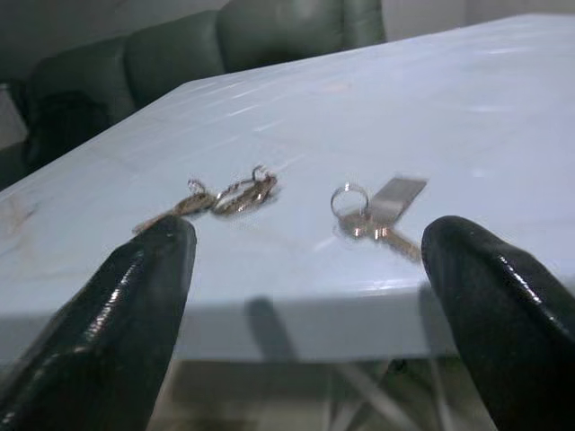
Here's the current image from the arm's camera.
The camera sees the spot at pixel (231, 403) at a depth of 0.886 meters.
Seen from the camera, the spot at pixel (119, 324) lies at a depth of 0.061 meters.
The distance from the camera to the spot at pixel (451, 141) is 0.236 meters.
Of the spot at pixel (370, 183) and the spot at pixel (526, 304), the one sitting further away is the spot at pixel (370, 183).
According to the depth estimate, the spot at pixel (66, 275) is 0.207 meters from the camera.
